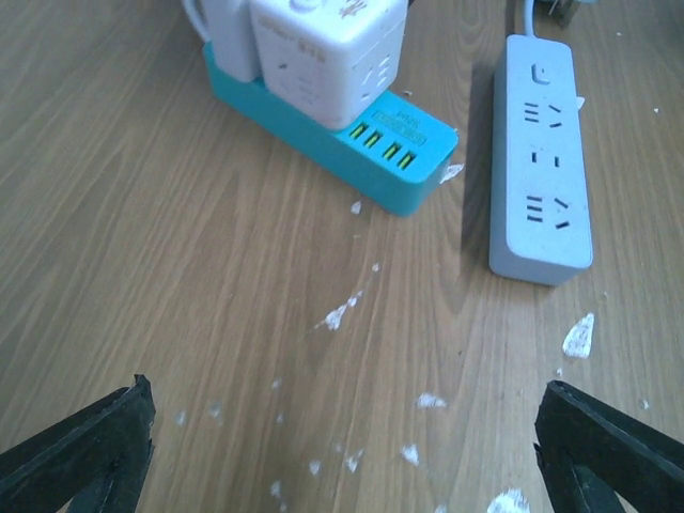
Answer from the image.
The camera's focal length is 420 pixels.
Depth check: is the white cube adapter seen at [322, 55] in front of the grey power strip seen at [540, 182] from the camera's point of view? yes
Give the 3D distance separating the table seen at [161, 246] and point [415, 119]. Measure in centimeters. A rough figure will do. 15 centimeters
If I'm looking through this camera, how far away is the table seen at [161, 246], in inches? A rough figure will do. 9 inches
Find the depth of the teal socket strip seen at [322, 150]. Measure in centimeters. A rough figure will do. 24 centimeters
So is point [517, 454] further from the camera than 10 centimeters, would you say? yes
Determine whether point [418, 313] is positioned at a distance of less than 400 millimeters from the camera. yes
